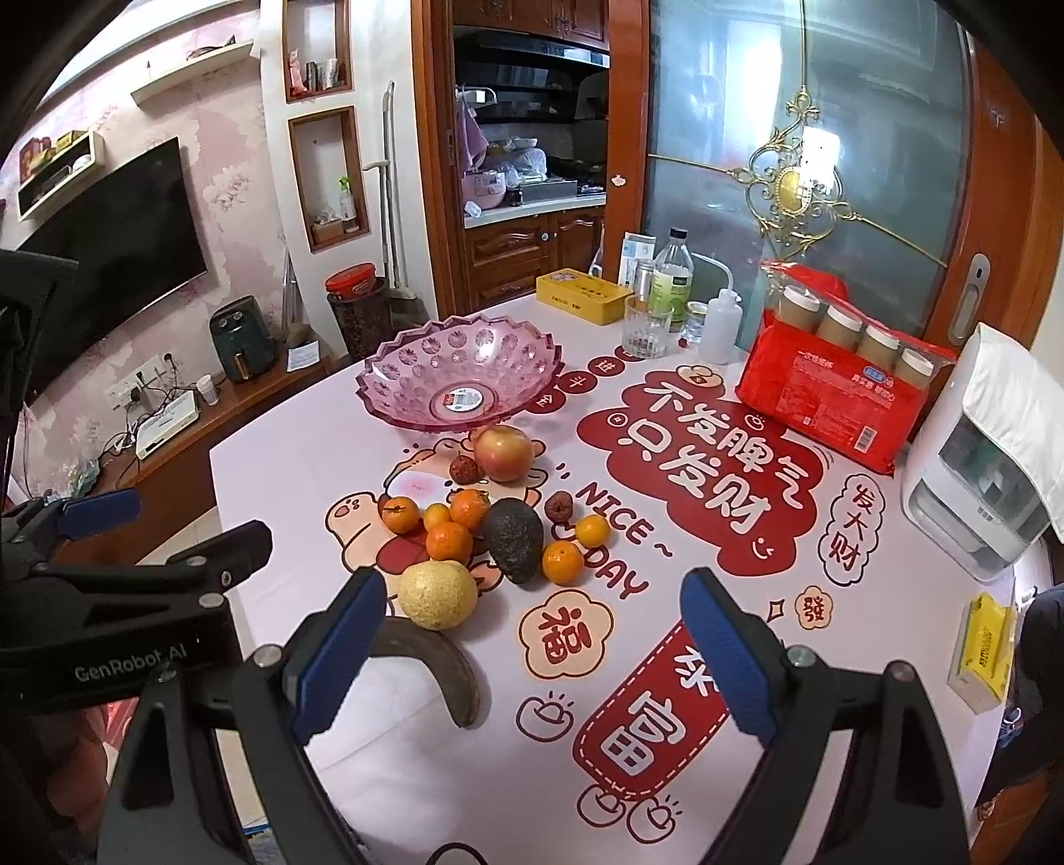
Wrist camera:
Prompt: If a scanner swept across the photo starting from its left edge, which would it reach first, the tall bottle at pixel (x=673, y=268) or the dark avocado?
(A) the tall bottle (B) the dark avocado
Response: B

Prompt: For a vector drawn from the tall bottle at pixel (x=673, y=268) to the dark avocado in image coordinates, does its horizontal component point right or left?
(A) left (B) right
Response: A

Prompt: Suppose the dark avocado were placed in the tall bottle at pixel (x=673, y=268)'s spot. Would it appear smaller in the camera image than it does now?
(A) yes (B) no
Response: A

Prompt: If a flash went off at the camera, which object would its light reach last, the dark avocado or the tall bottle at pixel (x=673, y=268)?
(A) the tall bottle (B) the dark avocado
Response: A

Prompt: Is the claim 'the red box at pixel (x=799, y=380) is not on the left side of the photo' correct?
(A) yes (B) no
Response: A

